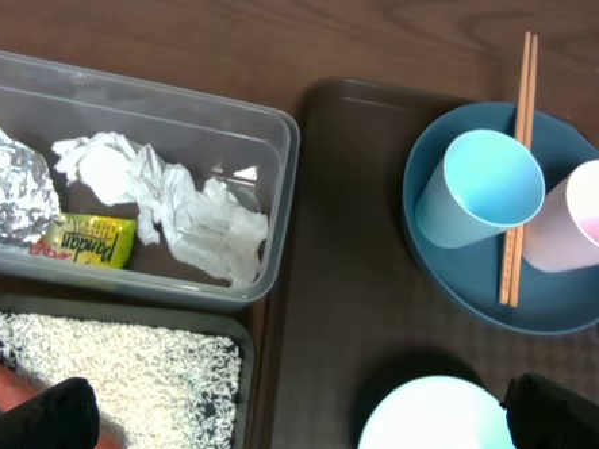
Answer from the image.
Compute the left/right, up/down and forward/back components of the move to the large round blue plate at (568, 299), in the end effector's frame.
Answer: right: 8.8in, down: 5.0in, forward: 9.2in
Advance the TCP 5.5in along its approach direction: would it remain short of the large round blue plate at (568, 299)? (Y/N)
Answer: Y
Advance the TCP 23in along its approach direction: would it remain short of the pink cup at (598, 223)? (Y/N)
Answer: N
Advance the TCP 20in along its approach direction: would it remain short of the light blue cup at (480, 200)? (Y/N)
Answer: N
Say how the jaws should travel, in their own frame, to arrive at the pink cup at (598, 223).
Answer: right: 9.7in, down: 2.8in, forward: 10.2in
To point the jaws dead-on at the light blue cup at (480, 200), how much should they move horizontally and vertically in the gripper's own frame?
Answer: right: 5.9in, down: 2.2in
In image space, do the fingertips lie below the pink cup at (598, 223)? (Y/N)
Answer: Y
